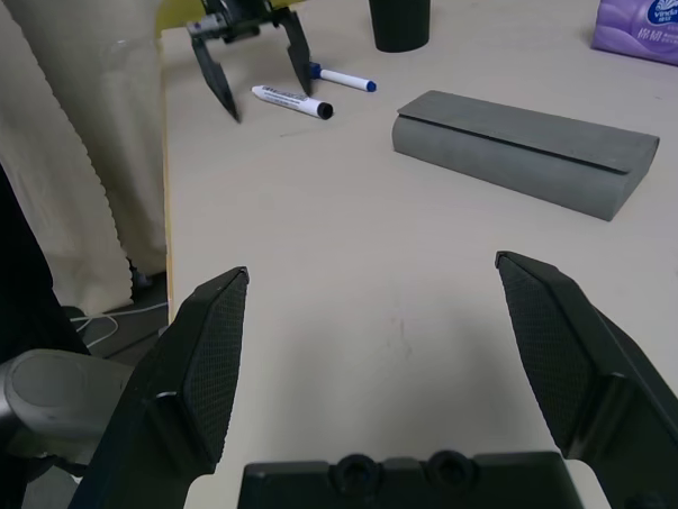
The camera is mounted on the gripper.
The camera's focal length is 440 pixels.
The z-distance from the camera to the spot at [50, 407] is 34.5 cm.
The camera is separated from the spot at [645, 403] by 7.3 cm.
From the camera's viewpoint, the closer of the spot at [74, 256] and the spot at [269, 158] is the spot at [269, 158].
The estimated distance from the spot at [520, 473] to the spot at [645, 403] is 2.9 cm.
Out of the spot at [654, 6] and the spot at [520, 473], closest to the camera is the spot at [520, 473].
